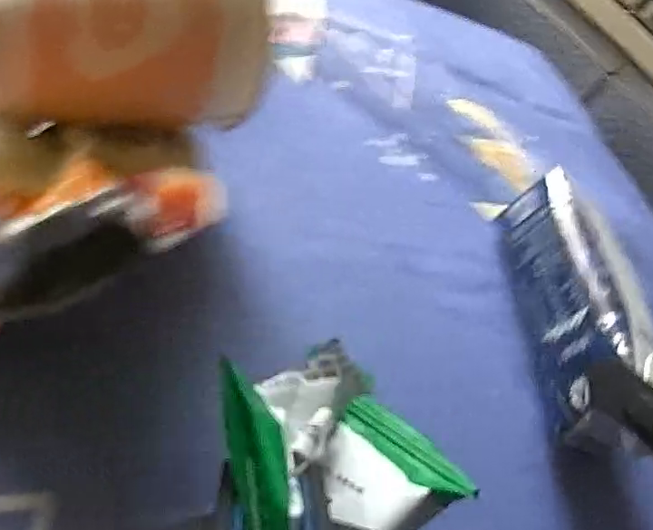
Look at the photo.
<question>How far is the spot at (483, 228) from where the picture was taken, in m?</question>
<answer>approximately 0.275 m</answer>
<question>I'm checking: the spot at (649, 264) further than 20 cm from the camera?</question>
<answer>yep</answer>
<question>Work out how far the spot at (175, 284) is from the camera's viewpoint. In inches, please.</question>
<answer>approximately 6.7 in</answer>
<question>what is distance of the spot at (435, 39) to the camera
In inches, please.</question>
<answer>approximately 15.9 in</answer>
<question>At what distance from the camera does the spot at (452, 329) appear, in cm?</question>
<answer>approximately 21.9 cm</answer>
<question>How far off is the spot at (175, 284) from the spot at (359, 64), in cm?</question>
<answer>approximately 19.4 cm</answer>
